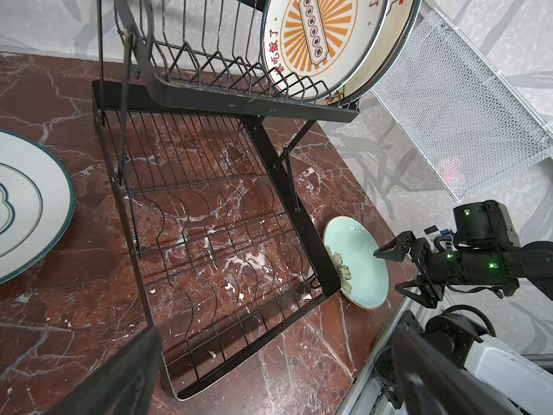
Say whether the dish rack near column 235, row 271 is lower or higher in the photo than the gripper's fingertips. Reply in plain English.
In the photo, the dish rack near column 235, row 271 appears higher than the gripper's fingertips.
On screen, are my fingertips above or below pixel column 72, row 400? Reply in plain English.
The fingertips appear above pixel column 72, row 400 in the 2D image.
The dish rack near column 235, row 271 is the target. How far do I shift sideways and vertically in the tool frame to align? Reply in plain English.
Go 69 millimeters left and 178 millimeters down.
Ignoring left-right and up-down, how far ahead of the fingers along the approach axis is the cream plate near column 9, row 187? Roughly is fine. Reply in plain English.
About 198 millimeters along the axis.
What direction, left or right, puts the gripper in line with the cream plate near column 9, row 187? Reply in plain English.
Should be left.
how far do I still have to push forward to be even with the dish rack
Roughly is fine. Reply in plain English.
Close to 239 millimeters.
